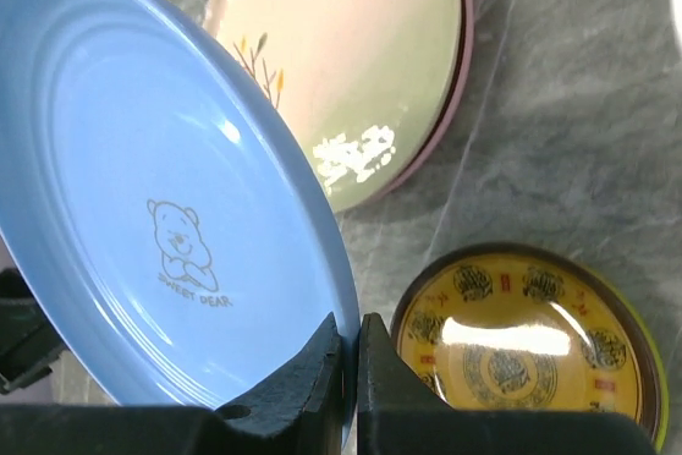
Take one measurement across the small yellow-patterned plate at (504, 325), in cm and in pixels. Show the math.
Real size ≈ 14.3 cm
Edge pixels: (398, 308), (660, 361)
Apparent size = √((660 - 398)² + (361 - 308)²) = 267 px
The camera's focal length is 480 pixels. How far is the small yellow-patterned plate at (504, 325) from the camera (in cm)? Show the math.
Distance from the camera = focal length × real size / apparent size = 480 × 14.3 / 267 = 25.7 cm
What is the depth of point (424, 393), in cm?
8.4
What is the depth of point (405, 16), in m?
0.27
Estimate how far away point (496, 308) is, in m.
0.27
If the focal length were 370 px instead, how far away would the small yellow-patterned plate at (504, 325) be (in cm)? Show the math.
Distance from the camera = focal length × real size / apparent size = 370 × 14.3 / 267 = 19.8 cm
